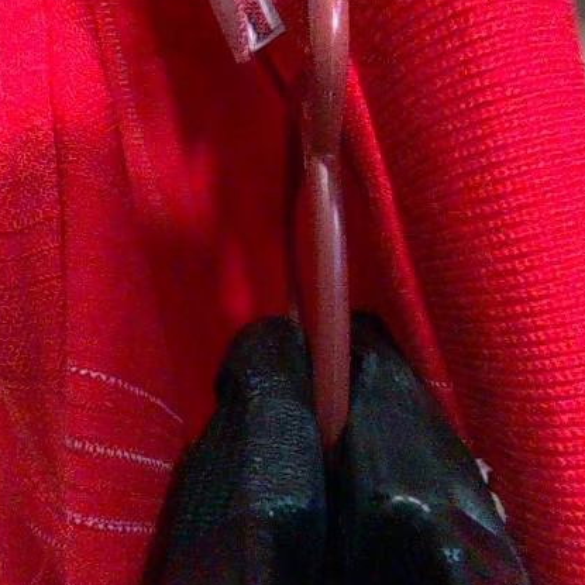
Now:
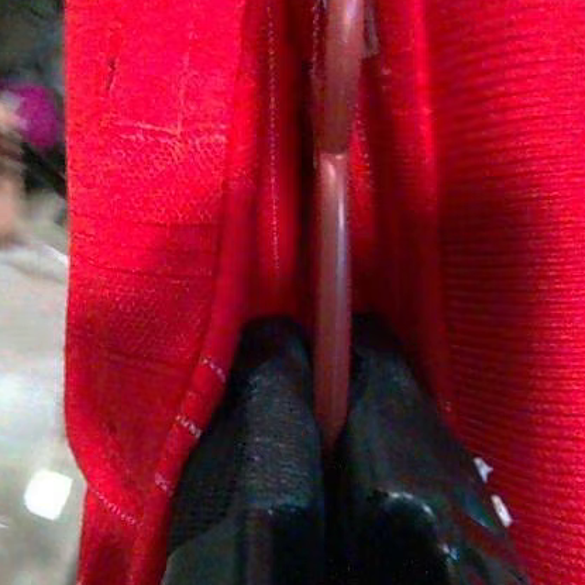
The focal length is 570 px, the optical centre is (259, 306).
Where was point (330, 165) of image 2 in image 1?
moved
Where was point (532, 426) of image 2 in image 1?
moved
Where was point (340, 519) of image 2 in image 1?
on the gripper
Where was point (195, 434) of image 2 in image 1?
on the gripper
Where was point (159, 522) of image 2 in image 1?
on the gripper
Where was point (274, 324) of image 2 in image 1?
on the gripper
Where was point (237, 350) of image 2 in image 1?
on the gripper
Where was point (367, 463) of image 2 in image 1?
on the gripper
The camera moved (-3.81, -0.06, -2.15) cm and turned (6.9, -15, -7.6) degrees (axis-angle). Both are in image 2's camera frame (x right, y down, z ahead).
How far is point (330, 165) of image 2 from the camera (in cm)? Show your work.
Match in image 1: it moved, so can't triangulate
Estimated depth: about 7.5 cm
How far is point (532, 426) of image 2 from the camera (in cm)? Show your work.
Match in image 1: it moved, so can't triangulate
Estimated depth: about 8.1 cm
